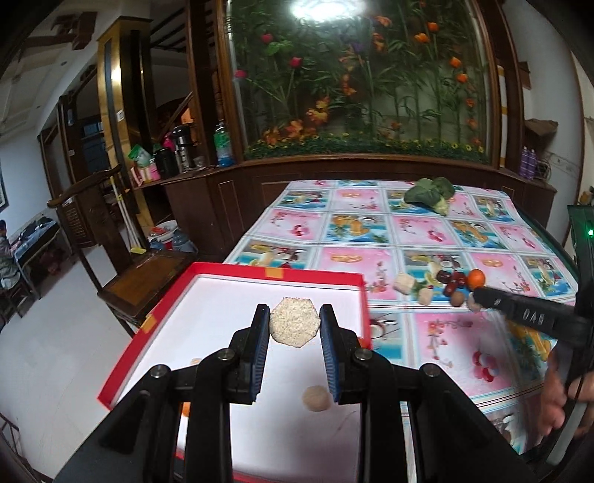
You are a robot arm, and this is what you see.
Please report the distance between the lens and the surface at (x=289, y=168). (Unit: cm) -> Approx. 137.4 centimetres
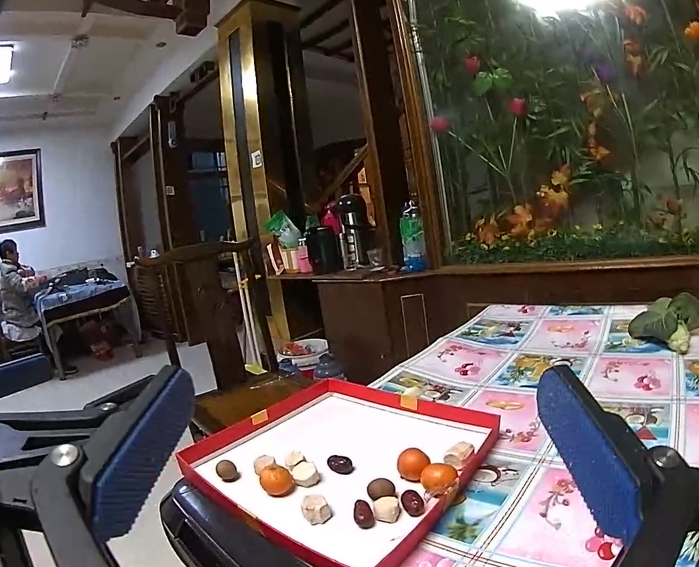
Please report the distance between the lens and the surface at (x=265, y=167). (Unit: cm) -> Approx. 230.0 centimetres
